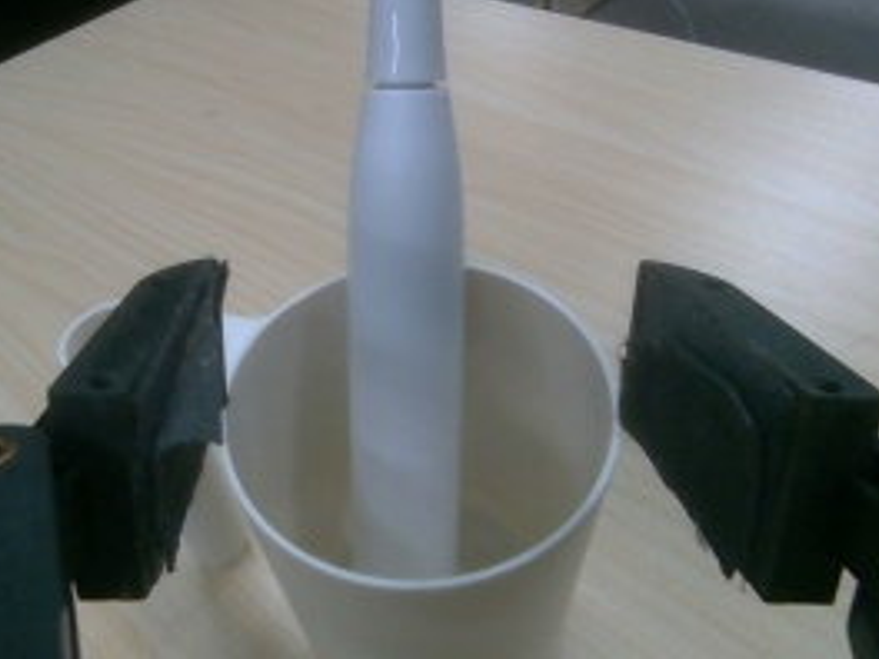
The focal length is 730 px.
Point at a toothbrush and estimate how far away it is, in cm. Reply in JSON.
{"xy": [404, 174], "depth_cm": 13.5}
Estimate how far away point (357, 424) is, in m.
0.16
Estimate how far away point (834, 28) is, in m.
1.55
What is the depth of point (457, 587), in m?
0.11
